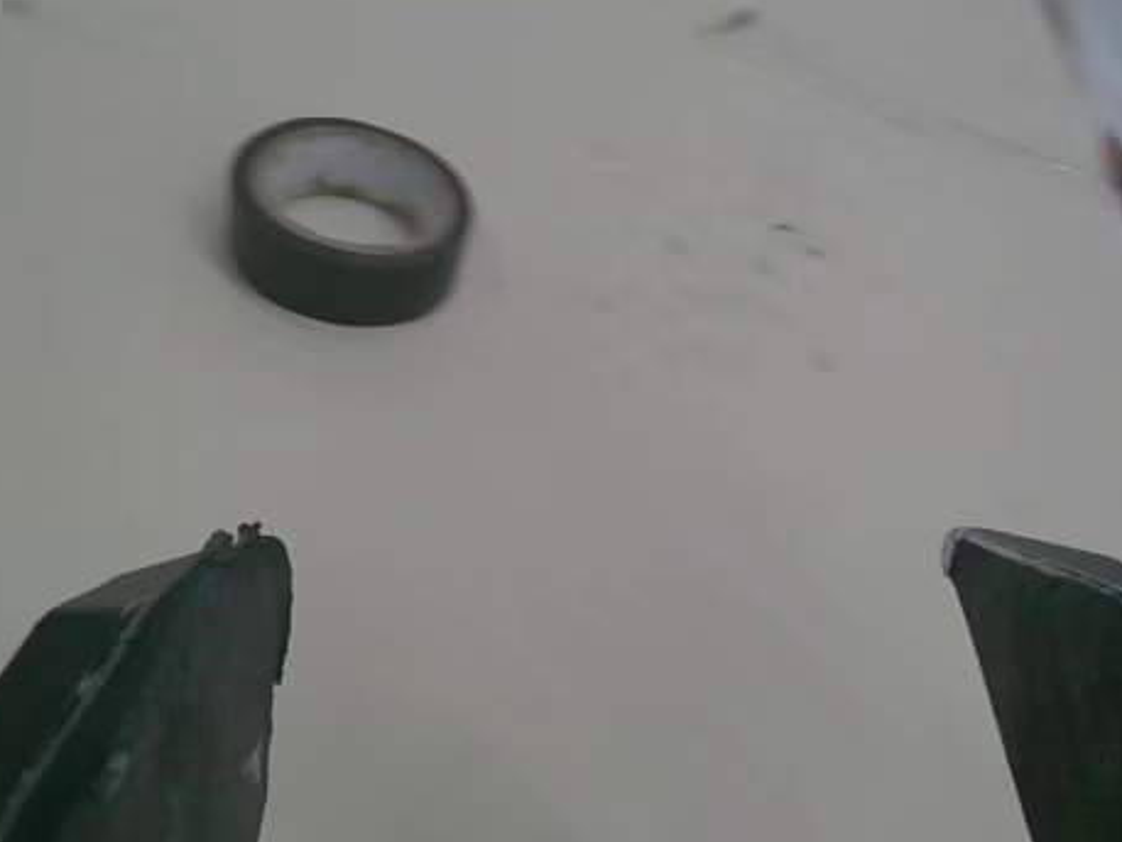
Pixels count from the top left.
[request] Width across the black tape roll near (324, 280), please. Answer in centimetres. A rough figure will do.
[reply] Something like 5 centimetres.
